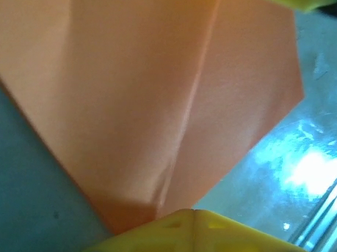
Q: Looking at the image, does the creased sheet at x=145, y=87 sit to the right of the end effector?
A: No
